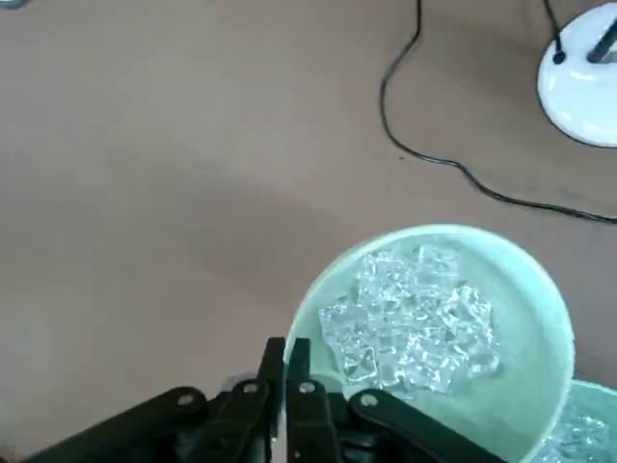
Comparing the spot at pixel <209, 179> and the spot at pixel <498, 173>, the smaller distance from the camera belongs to the spot at pixel <498, 173>.
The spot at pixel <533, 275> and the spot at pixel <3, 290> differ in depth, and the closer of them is the spot at pixel <533, 275>.
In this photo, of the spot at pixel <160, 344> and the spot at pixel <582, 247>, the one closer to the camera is the spot at pixel <582, 247>.
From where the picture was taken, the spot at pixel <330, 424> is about 0.09 m away.
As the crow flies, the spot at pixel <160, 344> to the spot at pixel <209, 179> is 0.22 m.
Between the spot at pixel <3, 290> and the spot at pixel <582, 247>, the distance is 0.75 m.
